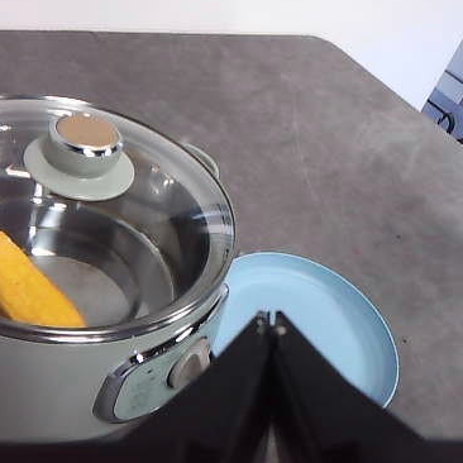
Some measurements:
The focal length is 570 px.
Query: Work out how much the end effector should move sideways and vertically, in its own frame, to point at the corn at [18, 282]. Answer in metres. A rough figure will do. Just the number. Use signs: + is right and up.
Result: (-0.17, -0.11)
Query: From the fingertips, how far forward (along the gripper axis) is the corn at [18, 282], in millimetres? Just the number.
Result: 237
